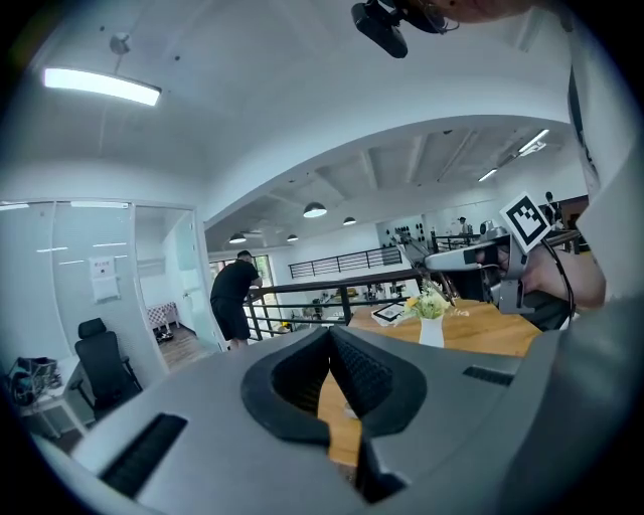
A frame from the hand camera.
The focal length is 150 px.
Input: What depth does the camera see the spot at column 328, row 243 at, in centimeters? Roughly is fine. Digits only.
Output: 770
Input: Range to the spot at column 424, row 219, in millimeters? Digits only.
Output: 6891
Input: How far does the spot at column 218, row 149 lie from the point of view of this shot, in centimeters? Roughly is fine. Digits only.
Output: 188
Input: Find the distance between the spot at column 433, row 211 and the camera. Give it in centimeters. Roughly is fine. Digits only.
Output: 600
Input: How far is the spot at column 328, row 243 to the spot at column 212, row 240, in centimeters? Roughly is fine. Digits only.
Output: 514
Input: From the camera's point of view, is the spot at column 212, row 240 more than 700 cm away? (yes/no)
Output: No
